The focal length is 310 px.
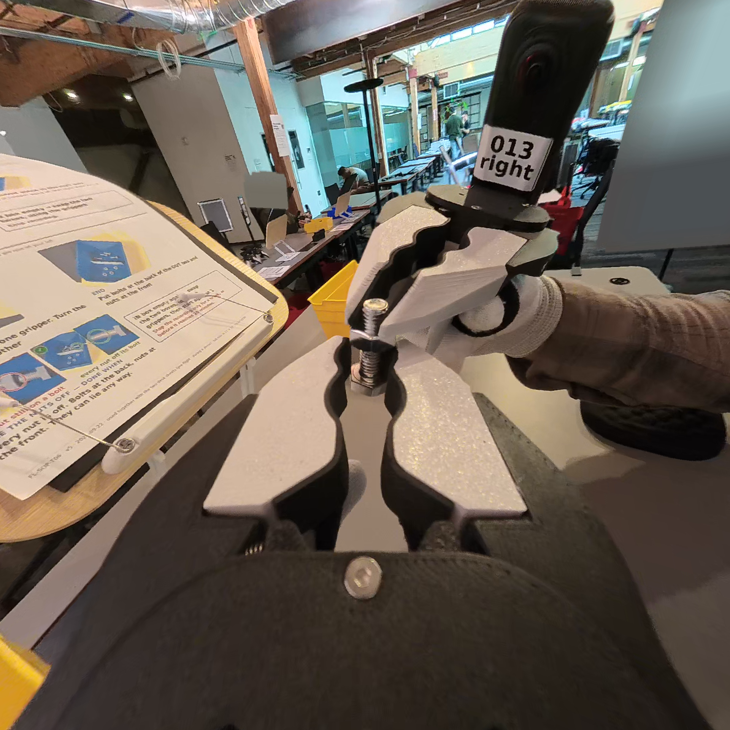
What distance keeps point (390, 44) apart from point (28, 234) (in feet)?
21.655

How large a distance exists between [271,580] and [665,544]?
37.2 cm

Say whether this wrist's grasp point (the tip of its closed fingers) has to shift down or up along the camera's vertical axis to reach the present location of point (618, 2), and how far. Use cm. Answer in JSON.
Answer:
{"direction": "up", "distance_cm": 491.2}

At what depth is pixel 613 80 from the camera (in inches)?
193.63

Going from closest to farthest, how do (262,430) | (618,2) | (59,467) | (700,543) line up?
1. (262,430)
2. (59,467)
3. (700,543)
4. (618,2)

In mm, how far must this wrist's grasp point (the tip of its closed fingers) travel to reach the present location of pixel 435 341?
41

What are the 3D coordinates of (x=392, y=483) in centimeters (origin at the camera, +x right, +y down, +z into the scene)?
(0.6, 2.7, 7.0)

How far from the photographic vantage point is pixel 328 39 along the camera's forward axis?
3.362m

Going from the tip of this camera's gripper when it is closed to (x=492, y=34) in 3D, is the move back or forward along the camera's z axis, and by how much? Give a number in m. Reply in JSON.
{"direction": "forward", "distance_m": 4.628}

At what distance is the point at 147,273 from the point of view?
0.327 metres

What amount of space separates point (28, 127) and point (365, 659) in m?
8.140

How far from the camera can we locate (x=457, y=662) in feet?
0.134

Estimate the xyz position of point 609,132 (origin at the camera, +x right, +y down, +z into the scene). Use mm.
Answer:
(3835, -3656, 4808)

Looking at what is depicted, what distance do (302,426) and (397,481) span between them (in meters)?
0.029

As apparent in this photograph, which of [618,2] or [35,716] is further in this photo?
[618,2]

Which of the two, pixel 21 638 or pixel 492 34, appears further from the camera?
pixel 492 34

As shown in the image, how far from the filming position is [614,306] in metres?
0.248

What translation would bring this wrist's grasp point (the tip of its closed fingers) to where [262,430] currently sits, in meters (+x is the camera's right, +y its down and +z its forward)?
(-0.027, 0.028, -0.062)

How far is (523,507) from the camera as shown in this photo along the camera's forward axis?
0.063 meters

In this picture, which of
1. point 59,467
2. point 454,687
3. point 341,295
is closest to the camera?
point 454,687

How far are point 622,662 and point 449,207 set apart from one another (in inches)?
7.28

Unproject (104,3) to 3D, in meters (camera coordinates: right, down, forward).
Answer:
(-2.001, -2.781, 2.355)

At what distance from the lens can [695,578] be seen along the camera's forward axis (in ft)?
0.804

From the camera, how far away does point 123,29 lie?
3.635 metres

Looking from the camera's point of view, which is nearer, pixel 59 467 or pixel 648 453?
pixel 59 467

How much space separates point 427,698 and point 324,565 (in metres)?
0.021

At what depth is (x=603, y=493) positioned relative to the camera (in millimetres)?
308
